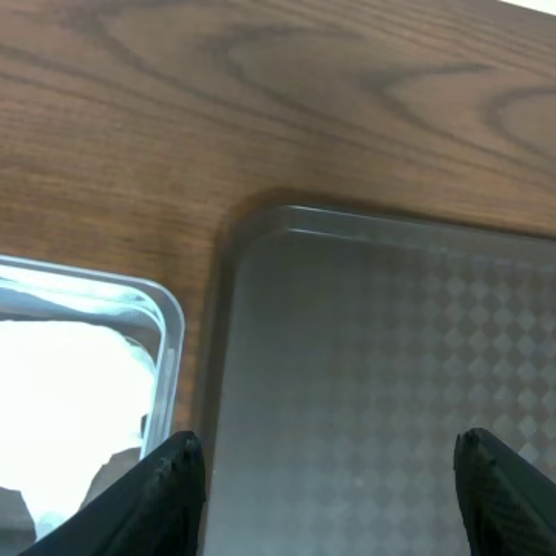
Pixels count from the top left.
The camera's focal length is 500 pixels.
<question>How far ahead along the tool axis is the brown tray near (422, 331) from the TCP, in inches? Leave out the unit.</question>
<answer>8</answer>
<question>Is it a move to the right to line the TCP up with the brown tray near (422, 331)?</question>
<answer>yes</answer>
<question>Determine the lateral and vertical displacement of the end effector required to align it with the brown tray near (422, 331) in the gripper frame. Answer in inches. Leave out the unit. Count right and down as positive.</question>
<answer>(2, 4)</answer>
